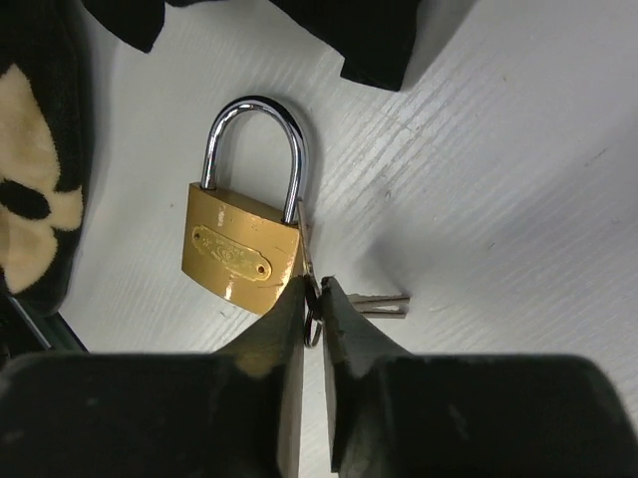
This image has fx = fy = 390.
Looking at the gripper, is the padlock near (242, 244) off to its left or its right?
Left

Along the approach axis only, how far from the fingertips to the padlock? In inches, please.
About 1.3 in

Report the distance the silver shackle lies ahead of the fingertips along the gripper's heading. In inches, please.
About 2.8 in

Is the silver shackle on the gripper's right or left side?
Left

